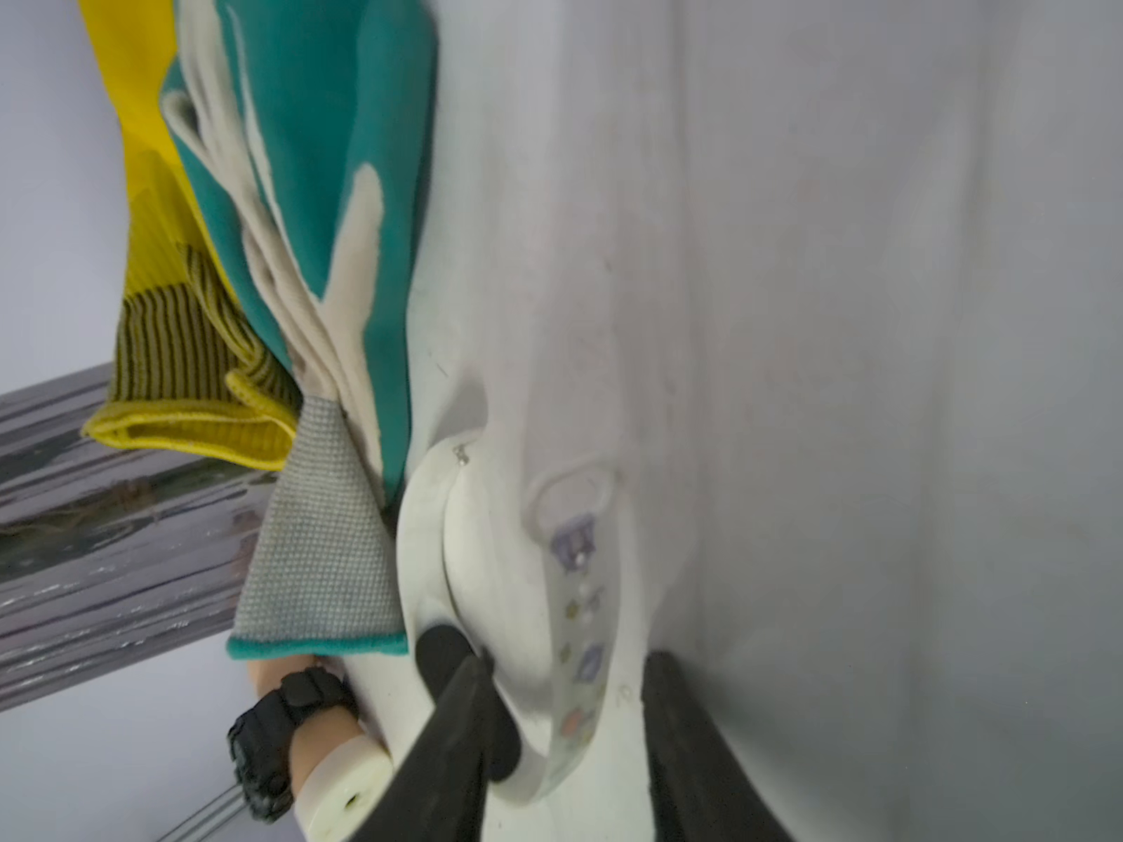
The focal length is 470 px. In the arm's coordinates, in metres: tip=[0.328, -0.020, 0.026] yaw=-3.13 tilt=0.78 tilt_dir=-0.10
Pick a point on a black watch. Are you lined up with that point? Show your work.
Black watch: pixel (313, 691)
Spot straight below the gripper: (603, 648)
Gap right in the picture ~ -0.210 m
Gap up in the picture ~ -0.178 m
Picture right, in the arm's axes = (cos(yaw), sin(yaw)) = (cos(-3.13), sin(-3.13)) = (-1.000, -0.012)
Picture up, in the arm's axes = (-sin(yaw), cos(yaw)) = (0.012, -1.000)
Move = gap right * picture right + gap up * picture up = -0.210 * (-1.000, -0.012) + (-0.178) * (0.012, -1.000) = (0.208, 0.181) m
Goal = tip + move = (0.328, -0.020) + (0.208, 0.181) = (0.536, 0.161) m
Distance to move = sqrt(0.208**2 + 0.181**2) = 0.276 m
Lined up (within 0.02 m)? 0.276 >= 0.02, so no
